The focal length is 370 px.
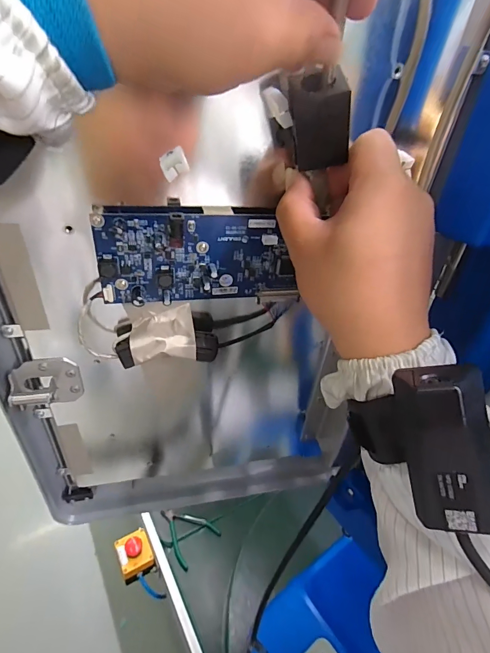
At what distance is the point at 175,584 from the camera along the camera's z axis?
782 millimetres

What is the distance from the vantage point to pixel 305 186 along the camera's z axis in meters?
0.226

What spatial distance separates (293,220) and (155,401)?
0.507 m

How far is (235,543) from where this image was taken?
0.839 meters

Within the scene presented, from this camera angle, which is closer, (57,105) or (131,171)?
(57,105)

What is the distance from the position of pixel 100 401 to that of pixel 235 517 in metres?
0.493

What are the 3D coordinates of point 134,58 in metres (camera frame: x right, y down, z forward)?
(-0.035, -0.084, 0.116)

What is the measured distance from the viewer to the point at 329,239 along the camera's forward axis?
0.200 metres

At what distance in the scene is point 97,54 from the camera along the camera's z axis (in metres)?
0.111

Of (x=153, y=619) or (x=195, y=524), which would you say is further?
(x=153, y=619)

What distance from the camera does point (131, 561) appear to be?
31.92 inches

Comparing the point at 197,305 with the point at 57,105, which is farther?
the point at 197,305

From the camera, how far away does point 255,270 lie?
0.918ft

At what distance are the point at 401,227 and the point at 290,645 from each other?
73.8 cm

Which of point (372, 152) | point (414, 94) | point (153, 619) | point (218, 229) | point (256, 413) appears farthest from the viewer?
point (153, 619)

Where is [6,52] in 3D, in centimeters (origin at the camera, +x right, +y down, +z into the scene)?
(-6.3, -7.3, 9.7)

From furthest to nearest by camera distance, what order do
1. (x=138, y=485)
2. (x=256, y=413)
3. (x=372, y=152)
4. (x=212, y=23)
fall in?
(x=256, y=413)
(x=138, y=485)
(x=372, y=152)
(x=212, y=23)

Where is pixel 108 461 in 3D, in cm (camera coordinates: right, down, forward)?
(-22.2, 22.1, 60.0)

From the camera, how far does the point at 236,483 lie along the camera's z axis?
47.8cm

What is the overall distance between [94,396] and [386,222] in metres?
0.510

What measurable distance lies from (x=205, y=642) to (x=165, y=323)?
735mm

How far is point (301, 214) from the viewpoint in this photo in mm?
217

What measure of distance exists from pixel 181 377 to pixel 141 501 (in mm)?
260
